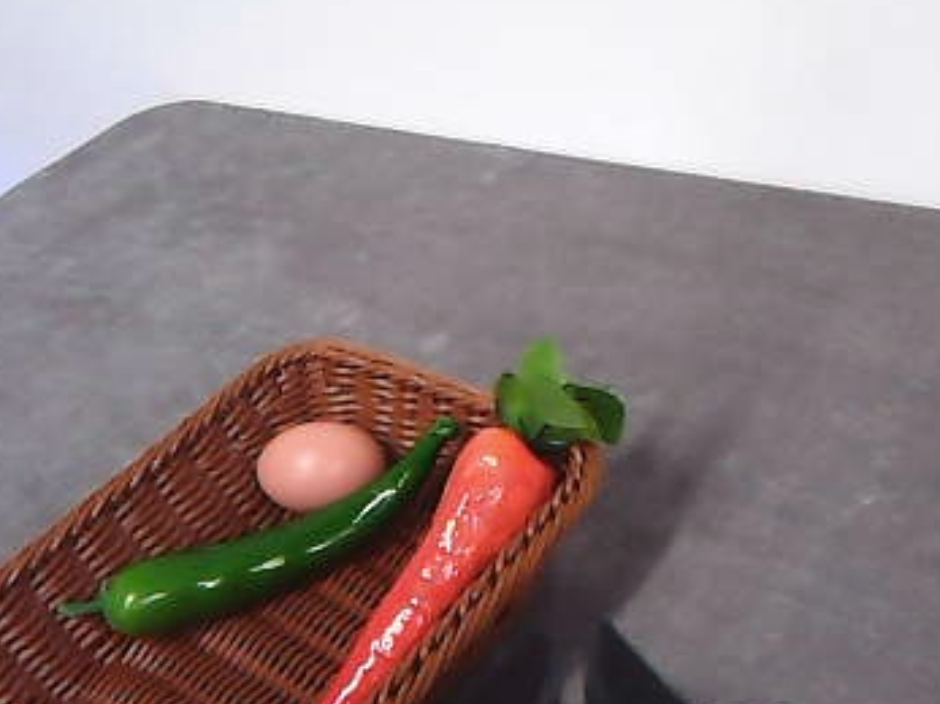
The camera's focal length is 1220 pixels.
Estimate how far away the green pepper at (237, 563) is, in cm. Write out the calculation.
Physical size ≈ 14.0 cm
Edges: (112, 623), (430, 473)
Size in the image = √((430 - 112)² + (623 - 473)²) = 352 px
Depth = focal length × physical size / size in the image = 1220 × 14.0 / 352 = 48.5 cm
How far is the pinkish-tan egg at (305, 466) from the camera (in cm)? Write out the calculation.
Physical size ≈ 5.2 cm
Edges: (262, 488), (369, 435)
Size in the image = √((369 - 262)² + (488 - 435)²) = 119 px
Depth = focal length × physical size / size in the image = 1220 × 5.2 / 119 = 53.3 cm
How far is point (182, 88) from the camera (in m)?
0.990
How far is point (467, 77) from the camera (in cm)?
83.6
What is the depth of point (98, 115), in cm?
107.1
